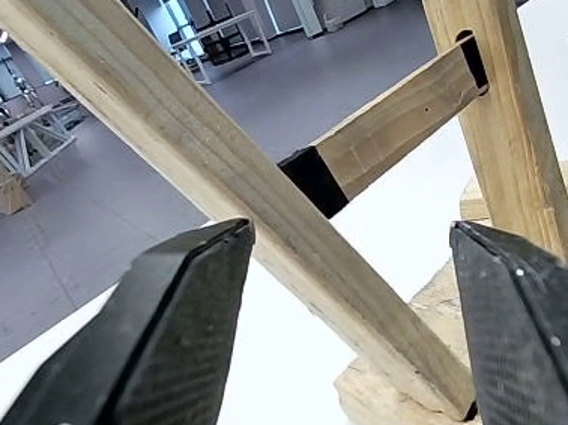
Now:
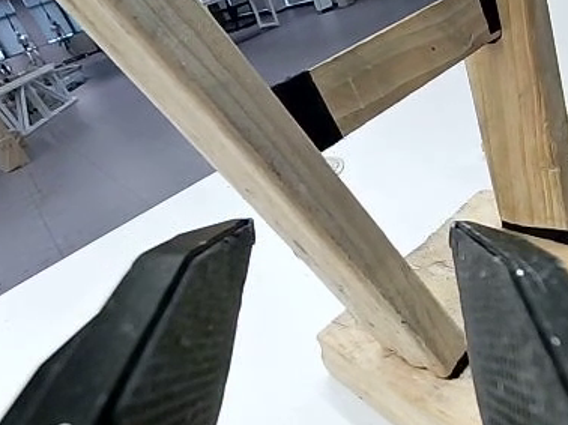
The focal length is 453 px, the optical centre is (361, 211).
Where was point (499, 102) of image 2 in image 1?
[492, 148]
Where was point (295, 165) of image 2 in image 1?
[308, 238]
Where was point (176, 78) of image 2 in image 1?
[199, 175]
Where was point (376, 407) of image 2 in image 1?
out of view
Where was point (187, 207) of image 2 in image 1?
hidden
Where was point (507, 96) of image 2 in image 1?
[498, 143]
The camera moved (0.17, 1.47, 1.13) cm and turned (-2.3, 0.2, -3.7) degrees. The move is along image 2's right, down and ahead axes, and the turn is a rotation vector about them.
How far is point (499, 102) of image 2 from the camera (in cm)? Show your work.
Same point in image 1: (492, 148)
Lens distortion: small
Corrected for the turn = (492, 148) rotated by (2.3, -0.2, 3.7) degrees = (495, 138)
Parallax in y = 138 - 102 = 36 px
Pixels from centre = 138 - 211 = -73 px
Depth = (focal length * move down - pixels from centre * move ahead) / parallax = (453 * 1.47 - (-73) * 1.13) / 36 = (665.91 - (-82.49)) / 36 = 748.4 / 36 = 20.8 cm
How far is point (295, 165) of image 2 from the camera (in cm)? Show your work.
Same point in image 1: (308, 238)
Lens distortion: small
Corrected for the turn = (308, 238) rotated by (2.3, -0.2, 3.7) degrees = (305, 216)
Parallax in y = 216 - 165 = 51 px
Pixels from centre = 216 - 211 = 5 px
Depth = (focal length * move down - pixels from centre * move ahead) / parallax = (453 * 1.47 - 5 * 1.13) / 51 = (665.91 - 5.65) / 51 = 660.26 / 51 = 12.9 cm
